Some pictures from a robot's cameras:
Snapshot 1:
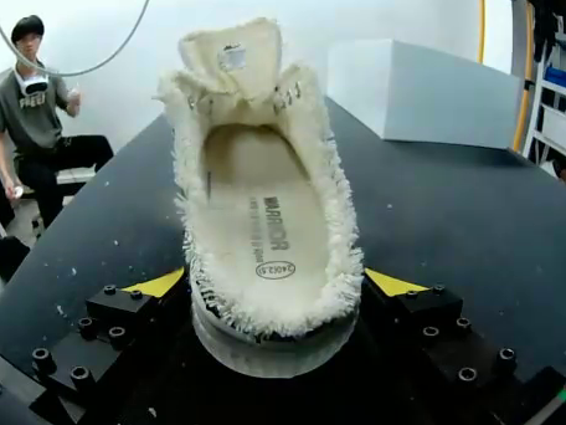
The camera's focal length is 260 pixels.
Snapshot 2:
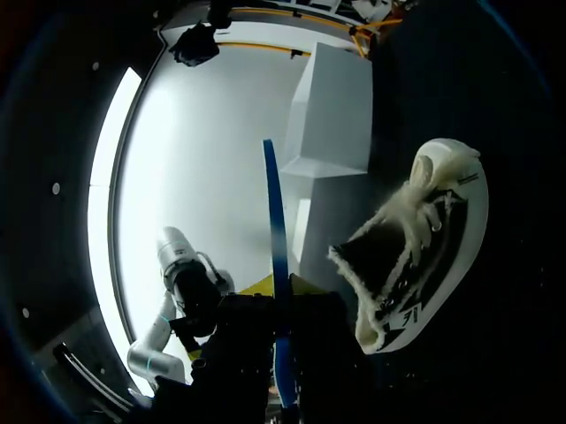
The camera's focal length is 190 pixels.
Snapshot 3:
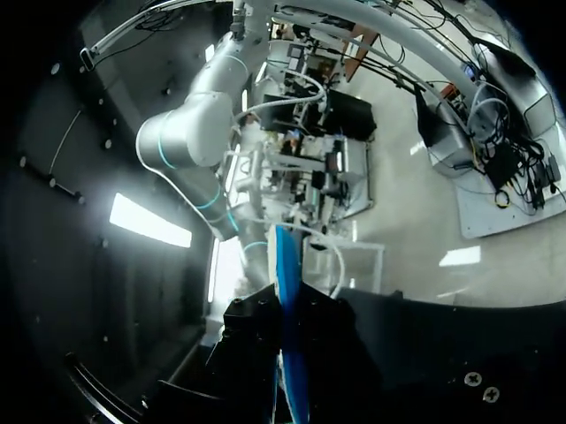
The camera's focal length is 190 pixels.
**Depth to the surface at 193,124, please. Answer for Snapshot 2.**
141.6 cm

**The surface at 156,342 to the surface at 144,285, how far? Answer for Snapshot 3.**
138.0 cm

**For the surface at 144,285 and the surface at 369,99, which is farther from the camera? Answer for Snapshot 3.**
the surface at 144,285

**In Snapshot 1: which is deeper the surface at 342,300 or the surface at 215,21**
the surface at 215,21

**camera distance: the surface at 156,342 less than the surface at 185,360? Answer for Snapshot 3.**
yes

